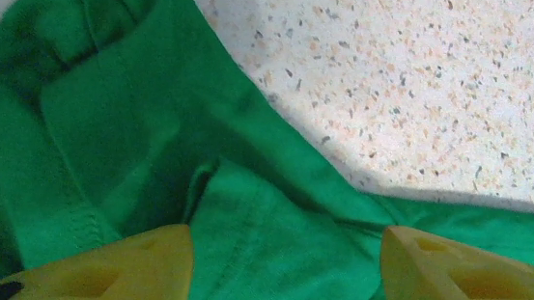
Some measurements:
### What does the arm have to do, in the gripper's frame, to bring its fingertips to the green cloth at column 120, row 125 (centimetres)?
left by 5.1 cm, up by 1.6 cm, forward by 3.1 cm

